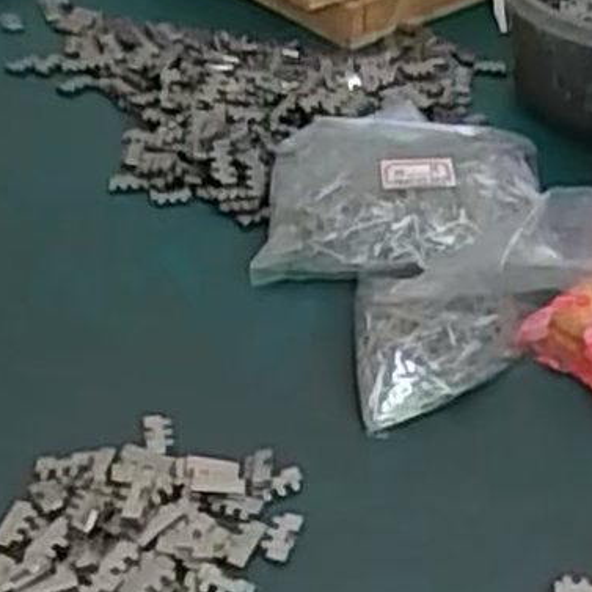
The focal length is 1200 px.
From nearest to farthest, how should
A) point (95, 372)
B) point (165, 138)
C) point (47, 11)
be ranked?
point (95, 372)
point (165, 138)
point (47, 11)

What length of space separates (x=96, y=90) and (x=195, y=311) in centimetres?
21.5

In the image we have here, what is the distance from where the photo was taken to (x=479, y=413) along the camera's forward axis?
483 millimetres

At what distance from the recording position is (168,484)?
443 millimetres

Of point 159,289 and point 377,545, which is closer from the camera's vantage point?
point 377,545

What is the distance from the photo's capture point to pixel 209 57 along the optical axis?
0.689 m

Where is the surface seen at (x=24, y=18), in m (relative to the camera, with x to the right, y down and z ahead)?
(-0.181, -0.185, 0.794)

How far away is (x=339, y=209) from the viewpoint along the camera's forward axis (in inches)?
21.46

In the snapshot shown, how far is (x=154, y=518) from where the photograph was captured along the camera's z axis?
42.8cm

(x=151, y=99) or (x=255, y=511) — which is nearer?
(x=255, y=511)

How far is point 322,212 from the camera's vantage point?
547 mm

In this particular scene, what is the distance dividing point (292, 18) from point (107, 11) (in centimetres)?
12.5

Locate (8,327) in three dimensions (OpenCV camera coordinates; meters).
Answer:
(-0.129, 0.014, 0.549)

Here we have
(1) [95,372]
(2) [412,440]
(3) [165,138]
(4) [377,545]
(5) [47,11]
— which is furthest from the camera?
(5) [47,11]

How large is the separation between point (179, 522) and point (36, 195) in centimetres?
26.0

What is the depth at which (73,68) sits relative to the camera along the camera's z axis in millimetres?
728

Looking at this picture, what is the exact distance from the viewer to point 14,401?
509mm

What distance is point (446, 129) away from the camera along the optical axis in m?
0.601

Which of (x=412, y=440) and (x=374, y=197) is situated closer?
(x=412, y=440)

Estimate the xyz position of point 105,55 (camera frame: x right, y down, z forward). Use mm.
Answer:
(-116, -147, 729)

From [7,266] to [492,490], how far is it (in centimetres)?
26.0

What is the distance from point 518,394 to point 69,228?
0.802 ft

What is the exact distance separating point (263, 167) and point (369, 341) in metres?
0.160
